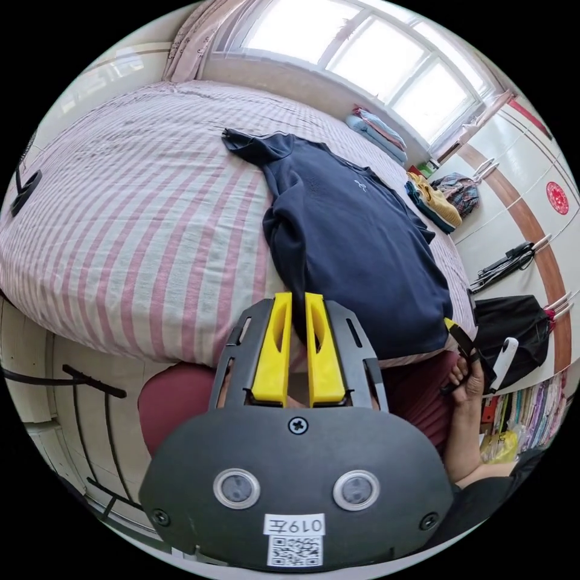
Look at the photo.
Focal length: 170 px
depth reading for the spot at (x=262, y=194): 22.6 cm
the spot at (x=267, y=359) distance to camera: 7.6 cm
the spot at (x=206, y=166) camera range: 21.0 cm
